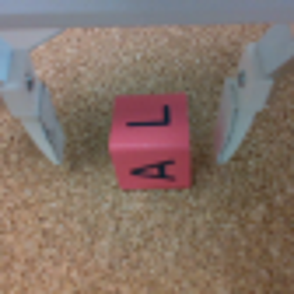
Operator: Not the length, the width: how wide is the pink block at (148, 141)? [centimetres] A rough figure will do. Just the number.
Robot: 4
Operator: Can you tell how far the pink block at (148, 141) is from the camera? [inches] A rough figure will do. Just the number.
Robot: 7
